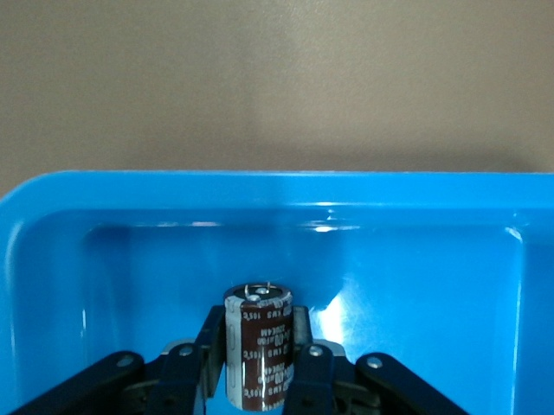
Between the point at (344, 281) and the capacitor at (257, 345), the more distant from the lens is the point at (344, 281).
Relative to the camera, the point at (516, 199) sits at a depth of 133 mm.
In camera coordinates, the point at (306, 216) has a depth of 148 mm.
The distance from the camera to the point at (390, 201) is 130 mm.
